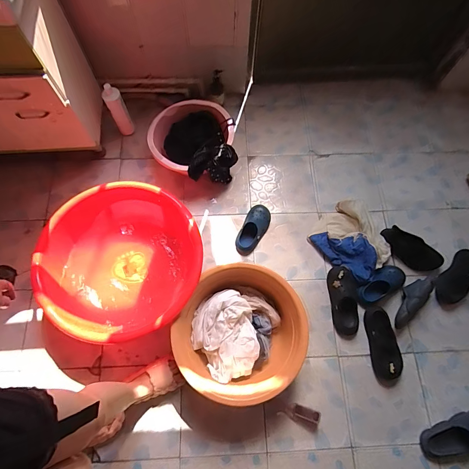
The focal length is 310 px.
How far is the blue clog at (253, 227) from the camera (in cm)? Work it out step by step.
Edge pixels: (264, 206), (241, 255)
True size parallel to the image plane ≈ 23.5 cm
Size in the image = √((264 − 241)² + (255 − 206)²) = 54 px
Depth = focal length × true size ÷ size in the image = 310 × 23.5 ÷ 54 = 134.9 cm
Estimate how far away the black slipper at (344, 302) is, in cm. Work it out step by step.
Edge pixels: (339, 266), (350, 338)
True size parallel to the image plane ≈ 29.0 cm
Size in the image = √((350 − 339)² + (338 − 266)²) = 73 px
Depth = focal length × true size ÷ size in the image = 310 × 29.0 ÷ 73 = 123.2 cm
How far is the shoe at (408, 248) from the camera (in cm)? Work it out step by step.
Edge pixels: (383, 229), (435, 269)
True size parallel to the image plane ≈ 27.7 cm
Size in the image = √((435 − 383)² + (269 − 229)²) = 66 px
Depth = focal length × true size ÷ size in the image = 310 × 27.7 ÷ 66 = 130.1 cm
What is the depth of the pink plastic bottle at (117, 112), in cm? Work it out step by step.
Edge pixels: (104, 83), (132, 134)
True size parallel to the image plane ≈ 26.0 cm
Size in the image = √((132 − 104)² + (134 − 83)²) = 58 px
Depth = focal length × true size ÷ size in the image = 310 × 26.0 ÷ 58 = 139.0 cm
